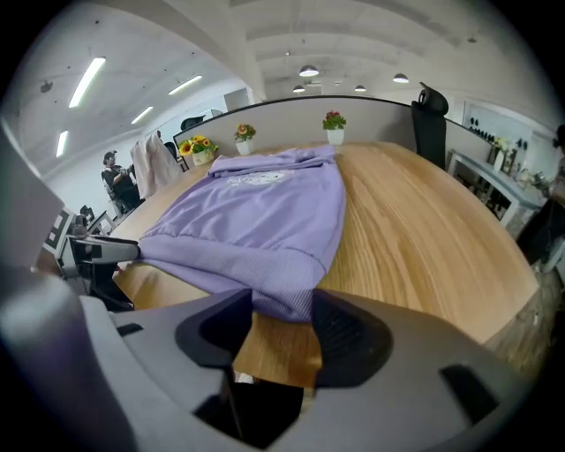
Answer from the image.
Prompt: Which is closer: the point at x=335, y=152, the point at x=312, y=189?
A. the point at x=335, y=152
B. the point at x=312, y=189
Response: B

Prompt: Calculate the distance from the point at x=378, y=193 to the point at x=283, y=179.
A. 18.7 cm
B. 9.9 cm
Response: A

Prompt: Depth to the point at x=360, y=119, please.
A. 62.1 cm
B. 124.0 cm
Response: A

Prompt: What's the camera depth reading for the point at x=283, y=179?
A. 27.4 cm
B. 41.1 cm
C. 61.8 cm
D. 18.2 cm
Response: A

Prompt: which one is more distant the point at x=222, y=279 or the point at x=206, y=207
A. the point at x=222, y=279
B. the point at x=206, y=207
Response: B

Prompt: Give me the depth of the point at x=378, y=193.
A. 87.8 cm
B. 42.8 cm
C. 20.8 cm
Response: C

